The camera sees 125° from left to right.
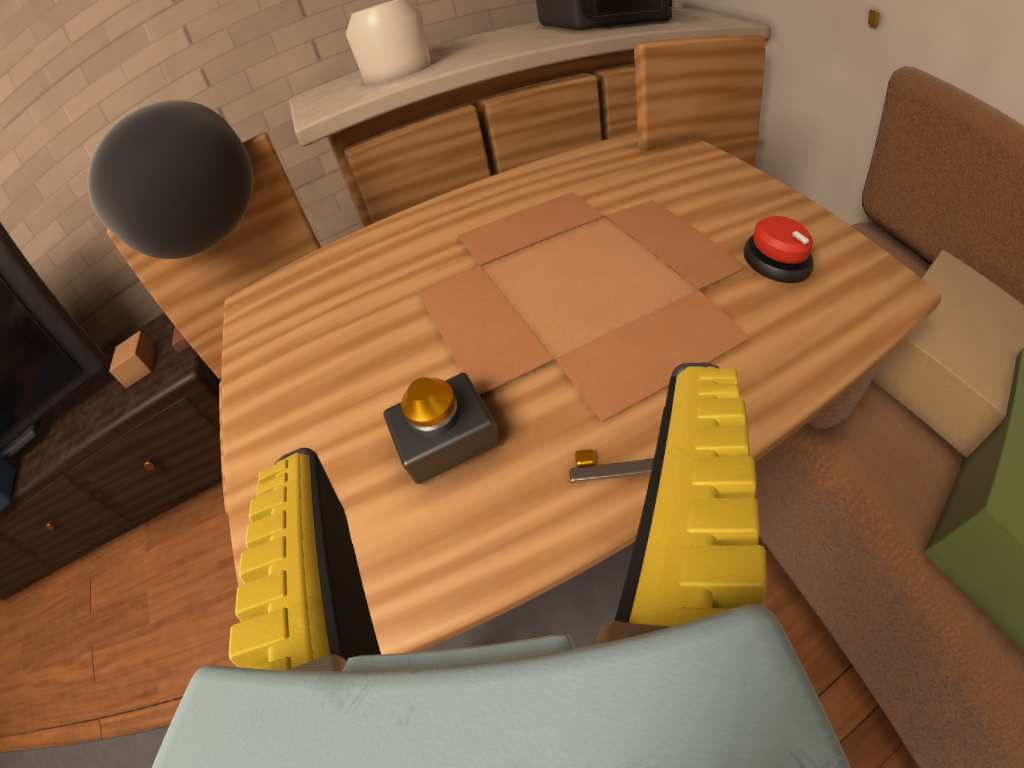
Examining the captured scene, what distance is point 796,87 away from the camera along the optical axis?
1.176m

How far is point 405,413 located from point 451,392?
4.8 cm

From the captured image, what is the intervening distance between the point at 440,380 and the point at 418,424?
0.048 m

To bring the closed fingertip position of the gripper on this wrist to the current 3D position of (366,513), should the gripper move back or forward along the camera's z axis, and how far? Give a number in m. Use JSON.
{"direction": "forward", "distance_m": 0.318}

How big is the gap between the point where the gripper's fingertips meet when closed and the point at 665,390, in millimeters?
394

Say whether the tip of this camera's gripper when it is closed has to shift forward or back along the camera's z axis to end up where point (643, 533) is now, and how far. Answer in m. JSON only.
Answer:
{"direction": "back", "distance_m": 0.063}

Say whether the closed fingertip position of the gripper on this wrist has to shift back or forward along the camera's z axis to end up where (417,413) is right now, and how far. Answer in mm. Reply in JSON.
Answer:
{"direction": "forward", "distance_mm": 289}

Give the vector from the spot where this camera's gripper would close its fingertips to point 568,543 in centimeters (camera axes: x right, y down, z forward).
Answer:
(5.6, 12.5, 26.9)

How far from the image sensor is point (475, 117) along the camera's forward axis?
1.033 meters

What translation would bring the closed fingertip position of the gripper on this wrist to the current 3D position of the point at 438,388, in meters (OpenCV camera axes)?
(-0.063, -0.016, 0.293)

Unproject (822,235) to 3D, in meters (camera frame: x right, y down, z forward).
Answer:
(0.504, -0.241, 0.621)

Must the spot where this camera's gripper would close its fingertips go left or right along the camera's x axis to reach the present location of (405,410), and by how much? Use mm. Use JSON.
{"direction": "left", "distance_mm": 95}

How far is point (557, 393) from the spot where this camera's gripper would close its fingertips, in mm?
379

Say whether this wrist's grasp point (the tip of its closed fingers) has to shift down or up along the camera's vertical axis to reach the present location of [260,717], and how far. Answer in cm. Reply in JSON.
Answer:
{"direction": "down", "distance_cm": 2.1}

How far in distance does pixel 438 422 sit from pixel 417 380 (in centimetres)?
4.5

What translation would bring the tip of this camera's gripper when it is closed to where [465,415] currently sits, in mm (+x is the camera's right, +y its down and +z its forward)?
(-41, 11, 320)

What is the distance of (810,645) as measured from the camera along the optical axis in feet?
2.726

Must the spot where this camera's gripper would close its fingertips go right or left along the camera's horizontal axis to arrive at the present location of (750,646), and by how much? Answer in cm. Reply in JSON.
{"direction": "right", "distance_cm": 3.0}

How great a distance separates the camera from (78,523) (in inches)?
45.09

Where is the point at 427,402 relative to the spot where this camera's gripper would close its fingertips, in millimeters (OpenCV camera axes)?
(-72, -3, 285)
